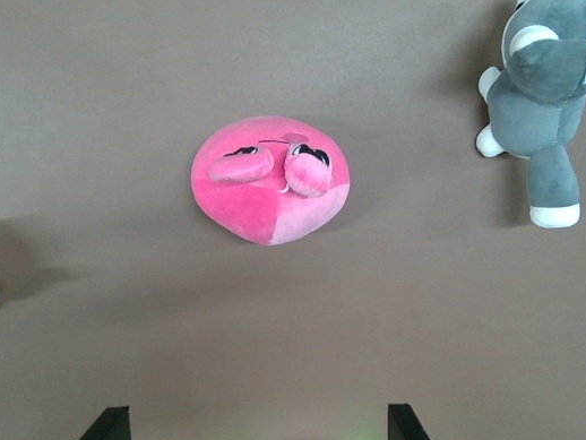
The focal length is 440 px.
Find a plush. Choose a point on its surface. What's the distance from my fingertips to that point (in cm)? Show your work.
Where the fingertips would meet: pixel (259, 413), depth ~ 16.4 cm
Plush: pixel (269, 178), depth ~ 44.4 cm
Forward = object depth - fingertip depth = 44.4 - 16.4 = 28.0 cm
Right of the fingertips ~ -0.8 cm
Down from the fingertips ~ -13.7 cm
Total distance = sqrt(forward**2 + right**2 + down**2) = sqrt(28.0**2 + (-0.8)**2 + (-13.7)**2) = 31.2 cm
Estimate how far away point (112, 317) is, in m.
0.662
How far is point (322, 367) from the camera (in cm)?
68.4
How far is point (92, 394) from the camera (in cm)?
70.1
